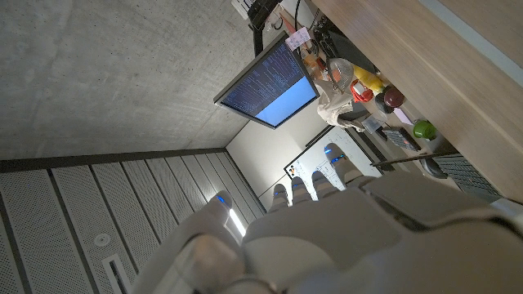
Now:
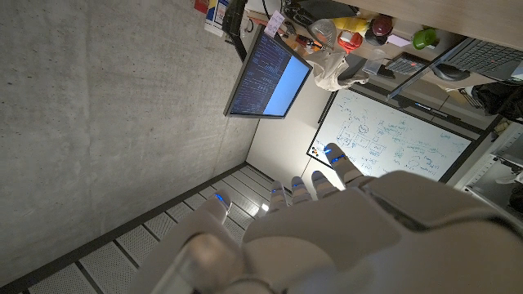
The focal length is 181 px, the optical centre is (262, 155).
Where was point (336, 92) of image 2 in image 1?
[332, 127]
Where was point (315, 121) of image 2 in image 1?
[304, 143]
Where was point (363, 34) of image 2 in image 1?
[375, 94]
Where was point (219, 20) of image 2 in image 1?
[248, 3]
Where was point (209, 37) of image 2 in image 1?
[234, 13]
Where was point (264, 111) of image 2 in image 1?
[257, 114]
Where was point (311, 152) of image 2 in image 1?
[289, 169]
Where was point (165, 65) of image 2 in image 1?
[176, 17]
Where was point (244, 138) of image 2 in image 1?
[232, 126]
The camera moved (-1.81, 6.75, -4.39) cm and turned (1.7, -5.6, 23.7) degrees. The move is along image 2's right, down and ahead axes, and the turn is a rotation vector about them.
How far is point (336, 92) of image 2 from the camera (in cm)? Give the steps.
Same point in image 1: (332, 127)
Lens distortion: small
Corrected for the turn = (332, 127) rotated by (-1.7, 5.6, -23.7) degrees = (335, 101)
Parallax in y = 101 - 92 = 9 px, too small to triangulate
Depth by eye: about 189.0 cm
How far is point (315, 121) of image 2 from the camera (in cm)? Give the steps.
Same point in image 1: (304, 143)
Lens distortion: small
Corrected for the turn = (304, 143) rotated by (-1.7, 5.6, -23.7) degrees = (315, 128)
Parallax in y = 128 - 121 = 7 px, too small to triangulate
Depth by eye: about 230.7 cm
